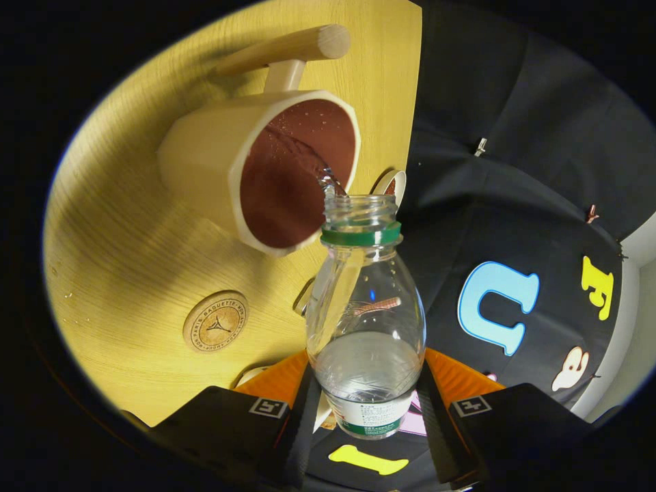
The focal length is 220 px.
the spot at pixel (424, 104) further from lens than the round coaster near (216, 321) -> Yes.
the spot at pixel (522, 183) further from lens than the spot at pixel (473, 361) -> Yes.
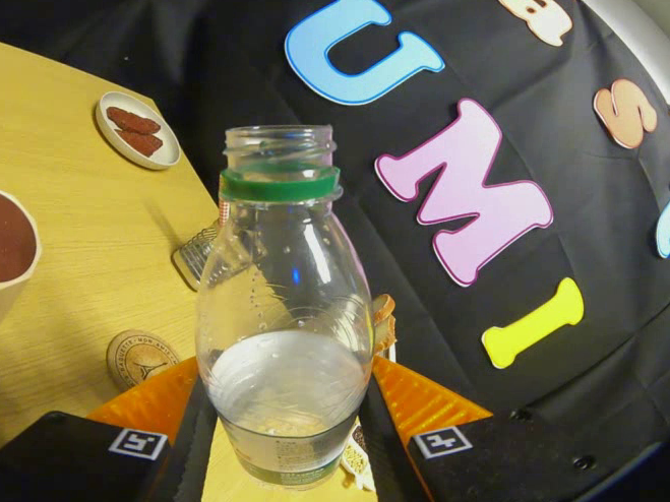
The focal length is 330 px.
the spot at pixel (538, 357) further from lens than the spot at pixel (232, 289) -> Yes.
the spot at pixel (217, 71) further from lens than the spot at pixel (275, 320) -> Yes.
